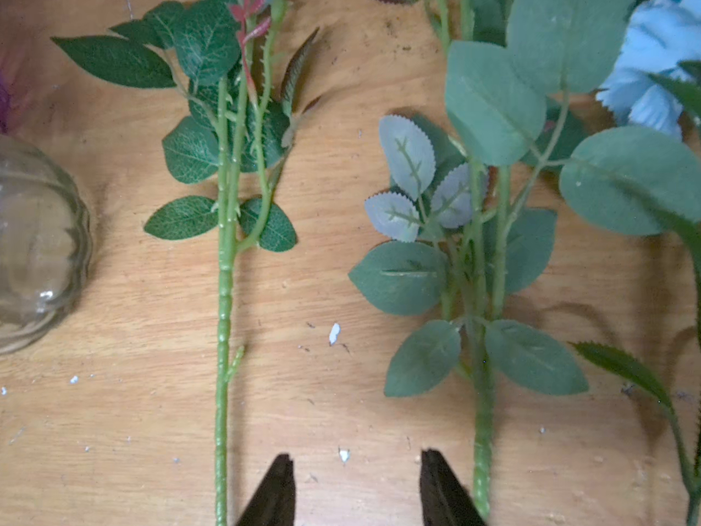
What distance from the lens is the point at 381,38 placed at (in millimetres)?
171

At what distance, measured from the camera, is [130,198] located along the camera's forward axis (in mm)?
193

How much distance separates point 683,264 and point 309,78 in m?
0.167

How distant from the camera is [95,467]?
0.174 meters

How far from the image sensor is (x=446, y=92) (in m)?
0.132

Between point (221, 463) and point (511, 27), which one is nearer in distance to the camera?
point (511, 27)

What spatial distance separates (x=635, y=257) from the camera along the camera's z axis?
13.5cm

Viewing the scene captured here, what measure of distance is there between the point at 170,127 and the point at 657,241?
22.2 centimetres

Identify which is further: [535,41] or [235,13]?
[235,13]

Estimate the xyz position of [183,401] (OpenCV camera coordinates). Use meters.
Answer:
(-0.076, 0.059, 0.168)

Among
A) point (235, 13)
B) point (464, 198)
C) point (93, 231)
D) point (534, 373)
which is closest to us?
point (534, 373)

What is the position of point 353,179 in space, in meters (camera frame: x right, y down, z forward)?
(0.002, -0.035, 0.165)

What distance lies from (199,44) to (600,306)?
19.5 cm

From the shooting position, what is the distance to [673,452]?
123mm

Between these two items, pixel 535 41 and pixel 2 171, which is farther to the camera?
pixel 2 171

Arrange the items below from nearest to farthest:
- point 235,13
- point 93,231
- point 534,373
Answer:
1. point 534,373
2. point 235,13
3. point 93,231

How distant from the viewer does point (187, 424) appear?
166 mm

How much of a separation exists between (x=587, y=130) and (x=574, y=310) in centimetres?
6.6

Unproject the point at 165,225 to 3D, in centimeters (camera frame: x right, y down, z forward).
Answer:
(-8.0, -1.5, 16.0)

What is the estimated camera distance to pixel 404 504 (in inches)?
5.51

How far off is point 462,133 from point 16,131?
0.259 m

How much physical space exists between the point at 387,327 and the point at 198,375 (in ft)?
0.293

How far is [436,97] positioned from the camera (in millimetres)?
160
